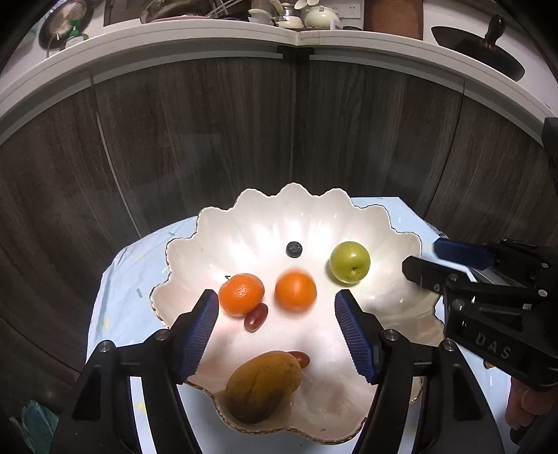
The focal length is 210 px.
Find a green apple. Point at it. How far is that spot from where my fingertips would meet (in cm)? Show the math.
Where the fingertips would meet: pixel (275, 293), depth ≈ 13.1 cm
Green apple: pixel (349, 259), depth ≈ 22.1 cm
Ahead = object depth − fingertip depth = 22.1 − 13.1 = 9.0 cm
Right of the fingertips ≈ 8.0 cm
Down from the fingertips ≈ -1.1 cm
Straight-line distance = √(ahead² + right² + down²) = √(9.0² + 8.0² + (-1.1)²) = 12.1 cm
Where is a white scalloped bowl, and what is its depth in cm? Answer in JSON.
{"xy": [244, 238], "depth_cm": 27.0}
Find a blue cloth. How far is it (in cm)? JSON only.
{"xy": [122, 317], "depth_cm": 19.9}
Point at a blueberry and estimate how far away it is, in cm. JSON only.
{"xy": [293, 248], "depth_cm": 27.3}
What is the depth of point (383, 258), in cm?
24.6
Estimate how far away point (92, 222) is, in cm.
25.8
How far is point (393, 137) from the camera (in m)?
0.355
